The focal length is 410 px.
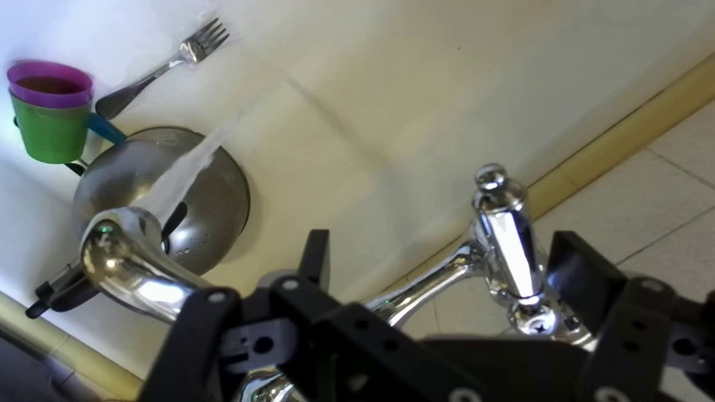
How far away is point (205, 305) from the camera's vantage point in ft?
0.34

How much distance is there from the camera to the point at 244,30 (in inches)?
18.42

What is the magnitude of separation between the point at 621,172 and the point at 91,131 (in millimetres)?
589

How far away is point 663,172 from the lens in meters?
0.30

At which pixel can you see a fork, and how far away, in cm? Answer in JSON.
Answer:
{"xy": [162, 70], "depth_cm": 48.8}

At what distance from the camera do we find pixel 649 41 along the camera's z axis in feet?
1.13

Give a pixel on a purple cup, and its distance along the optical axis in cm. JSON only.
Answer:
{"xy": [50, 101], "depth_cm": 45.1}

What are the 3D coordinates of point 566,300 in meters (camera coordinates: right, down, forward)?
(0.073, 0.035, 0.146)

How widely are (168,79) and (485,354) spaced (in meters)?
0.51

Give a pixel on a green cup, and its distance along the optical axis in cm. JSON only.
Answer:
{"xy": [52, 134], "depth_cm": 47.4}

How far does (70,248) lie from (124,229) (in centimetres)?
44.7

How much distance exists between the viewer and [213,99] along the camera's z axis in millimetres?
505

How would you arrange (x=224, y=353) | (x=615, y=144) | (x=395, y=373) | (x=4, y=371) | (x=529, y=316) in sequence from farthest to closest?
1. (x=4, y=371)
2. (x=615, y=144)
3. (x=529, y=316)
4. (x=224, y=353)
5. (x=395, y=373)

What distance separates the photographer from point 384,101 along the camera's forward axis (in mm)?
496

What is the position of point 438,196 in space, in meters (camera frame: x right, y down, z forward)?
(0.082, -0.006, 0.429)

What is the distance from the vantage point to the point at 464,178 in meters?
0.42

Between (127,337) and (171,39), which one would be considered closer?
(171,39)

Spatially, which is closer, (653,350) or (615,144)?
(653,350)

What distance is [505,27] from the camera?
17.77 inches

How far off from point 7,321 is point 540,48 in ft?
2.15
